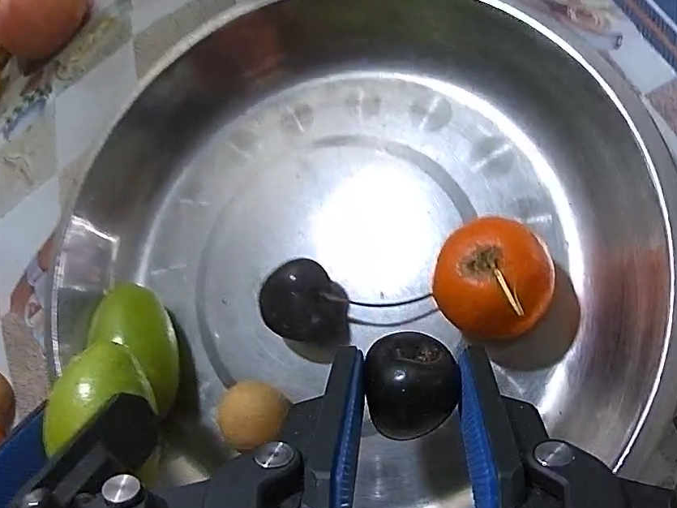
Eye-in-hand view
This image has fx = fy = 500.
In a photo editor, should I drag the dark cherry at (x=298, y=301) right or left to bring it horizontally closer to the dark plum at (x=412, y=394)?
Options: left | right
right

Setting something down next to the dark plum at (x=412, y=394) but not between the dark cherry at (x=298, y=301) and the dark plum at (x=412, y=394), which side of the dark plum at (x=412, y=394) should it go, left or right?
Options: left | right
right

Of the two ends of the x-interval covering the small tan fruit at (x=250, y=412) and the orange tangerine at (x=493, y=277), which, left or right, is set by the orange tangerine at (x=493, y=277)?
Options: right | left
right

